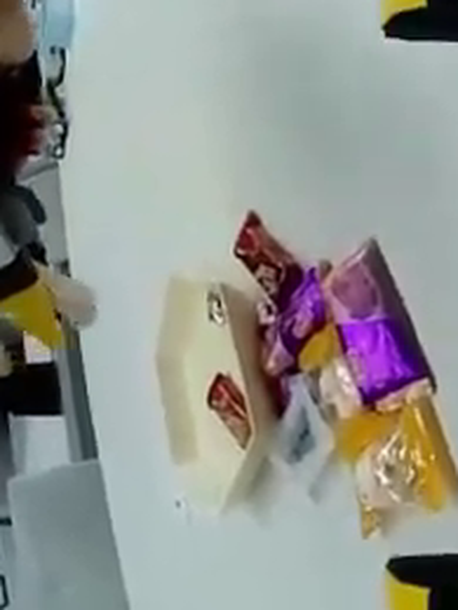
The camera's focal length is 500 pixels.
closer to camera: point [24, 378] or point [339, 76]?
point [339, 76]
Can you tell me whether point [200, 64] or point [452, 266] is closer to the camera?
point [452, 266]
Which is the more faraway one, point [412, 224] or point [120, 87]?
point [120, 87]
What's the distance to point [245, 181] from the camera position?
388 millimeters
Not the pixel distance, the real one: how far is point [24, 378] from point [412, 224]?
2647 millimeters
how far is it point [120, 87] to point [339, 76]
572 millimeters
